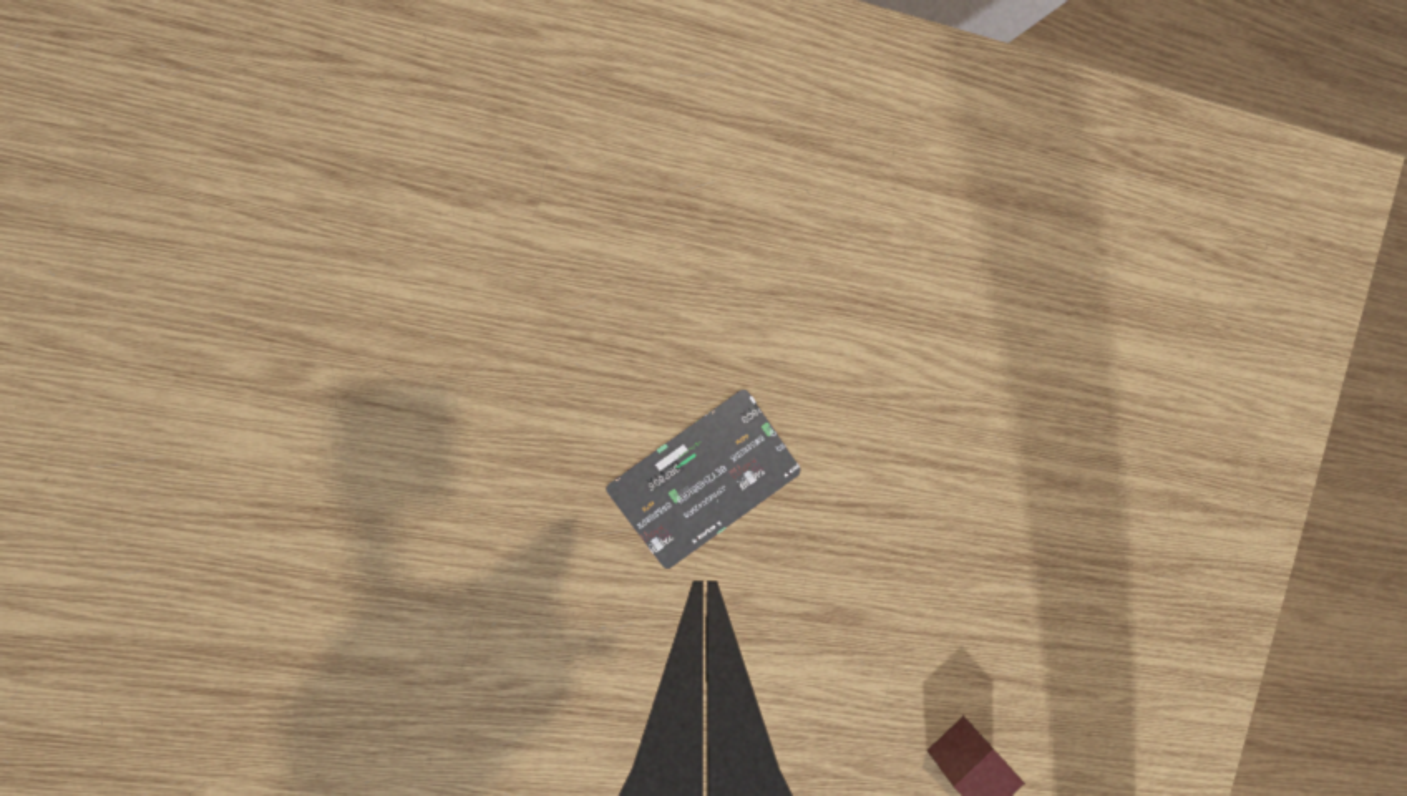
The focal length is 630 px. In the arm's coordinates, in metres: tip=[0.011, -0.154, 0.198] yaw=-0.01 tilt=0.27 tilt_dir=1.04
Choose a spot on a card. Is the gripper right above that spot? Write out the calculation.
Card: at (704, 480)
Where the gripper would land: (654, 450)
Gap right in the picture ≈ 0.025 m
Gap up in the picture ≈ -0.015 m
Picture right, in the arm's axes = (cos(yaw), sin(yaw)) = (cos(-0.01), sin(-0.01)) = (1.000, -0.010)
Picture up, in the arm's axes = (-sin(yaw), cos(yaw)) = (0.010, 1.000)
Move = gap right * picture right + gap up * picture up = 0.025 * (1.000, -0.010) + (-0.015) * (0.010, 1.000) = (0.025, -0.015) m
Target = tip + move = (0.011, -0.154) + (0.025, -0.015) = (0.036, -0.169) m
Length of the move = sqrt(0.025^2 + (-0.015)^2) = 0.029 m
Lined up (within 0.02 m)? 0.029 >= 0.02, so no
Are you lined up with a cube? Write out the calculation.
Cube: at (973, 763)
Where the gripper would land: (654, 450)
Gap right in the picture ≈ 0.166 m
Gap up in the picture ≈ -0.160 m
Picture right, in the arm's axes = (cos(yaw), sin(yaw)) = (cos(-0.01), sin(-0.01)) = (1.000, -0.010)
Picture up, in the arm's axes = (-sin(yaw), cos(yaw)) = (0.010, 1.000)
Move = gap right * picture right + gap up * picture up = 0.166 * (1.000, -0.010) + (-0.160) * (0.010, 1.000) = (0.164, -0.162) m
Target = tip + move = (0.011, -0.154) + (0.164, -0.162) = (0.175, -0.316) m
Length of the move = sqrt(0.164^2 + (-0.162)^2) = 0.231 m
Lined up (within 0.02 m)? 0.231 >= 0.02, so no
